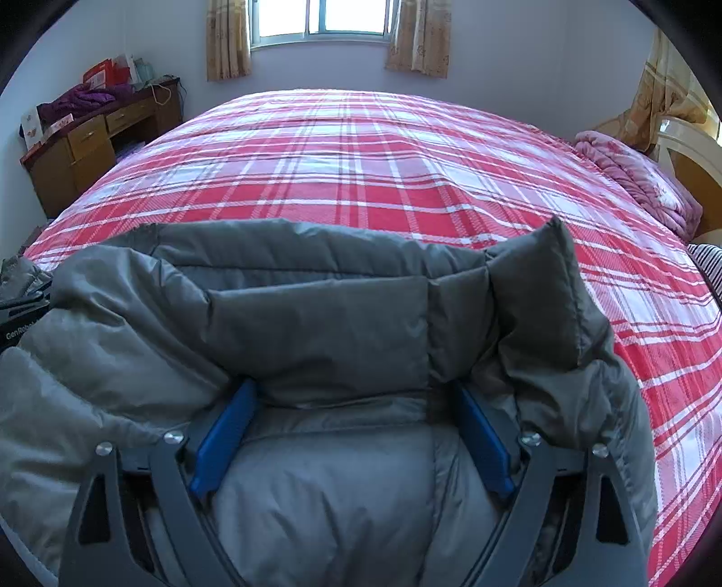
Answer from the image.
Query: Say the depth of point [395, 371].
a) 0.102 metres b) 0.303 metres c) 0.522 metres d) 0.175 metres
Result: a) 0.102 metres
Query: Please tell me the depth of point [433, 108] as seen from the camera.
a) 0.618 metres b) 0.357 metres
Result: a) 0.618 metres
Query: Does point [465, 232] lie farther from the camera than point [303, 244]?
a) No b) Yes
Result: b) Yes
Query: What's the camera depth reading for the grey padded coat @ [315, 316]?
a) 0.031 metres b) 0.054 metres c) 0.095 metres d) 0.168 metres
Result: c) 0.095 metres
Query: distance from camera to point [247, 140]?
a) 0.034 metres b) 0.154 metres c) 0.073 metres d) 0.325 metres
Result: d) 0.325 metres
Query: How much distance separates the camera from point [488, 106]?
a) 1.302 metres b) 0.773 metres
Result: a) 1.302 metres
